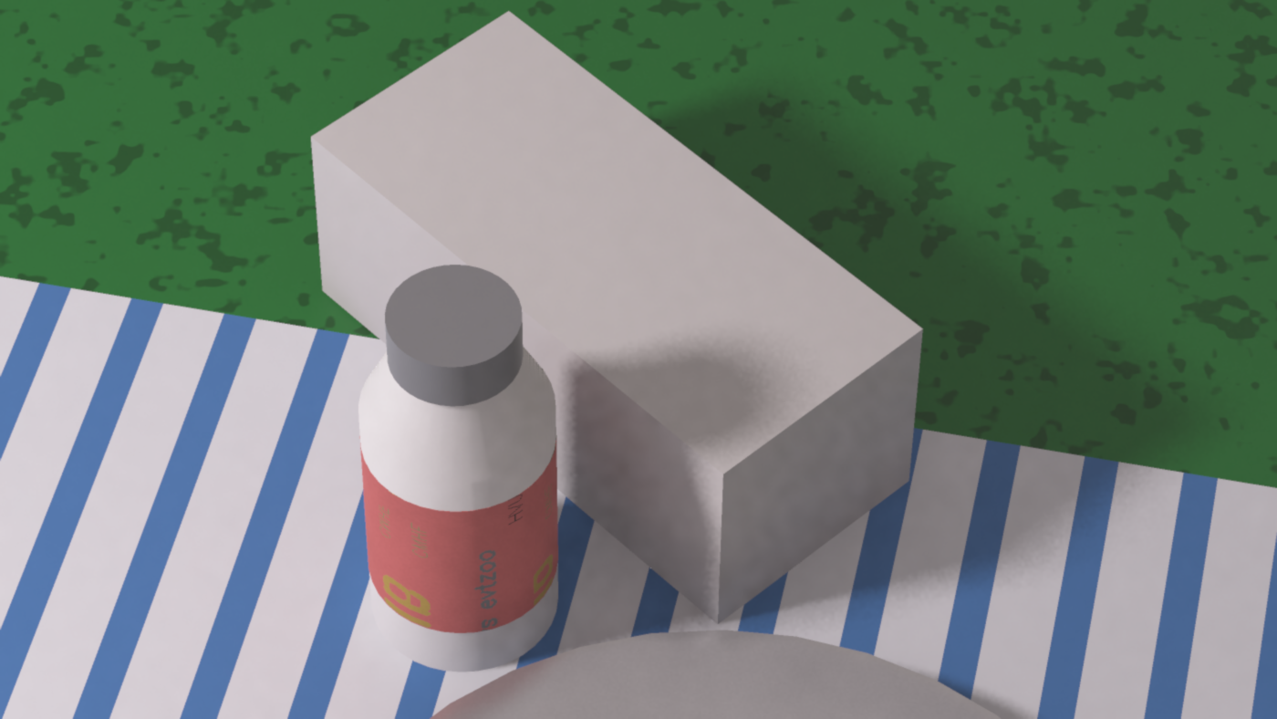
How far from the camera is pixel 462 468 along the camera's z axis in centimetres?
89.3

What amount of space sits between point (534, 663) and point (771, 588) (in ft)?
0.22

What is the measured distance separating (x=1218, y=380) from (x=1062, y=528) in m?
0.06

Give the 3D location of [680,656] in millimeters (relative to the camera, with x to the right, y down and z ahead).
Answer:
(10, 68, 933)

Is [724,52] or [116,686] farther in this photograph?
[724,52]

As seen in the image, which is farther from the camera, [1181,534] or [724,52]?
[724,52]

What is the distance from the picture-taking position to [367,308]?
1010 millimetres

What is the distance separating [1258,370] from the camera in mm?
1010

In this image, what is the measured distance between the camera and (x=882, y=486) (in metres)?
0.98

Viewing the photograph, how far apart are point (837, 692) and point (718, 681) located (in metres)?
0.03

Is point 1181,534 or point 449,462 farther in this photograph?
point 1181,534

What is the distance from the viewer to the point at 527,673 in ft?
3.05

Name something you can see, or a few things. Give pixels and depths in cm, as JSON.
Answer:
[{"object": "block", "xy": [632, 307], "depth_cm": 94.7}]

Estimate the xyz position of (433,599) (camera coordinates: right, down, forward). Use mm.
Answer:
(-47, 55, 927)

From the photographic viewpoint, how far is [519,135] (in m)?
0.98

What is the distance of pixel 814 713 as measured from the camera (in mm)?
925

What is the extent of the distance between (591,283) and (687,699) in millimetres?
101

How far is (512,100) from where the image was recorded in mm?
991
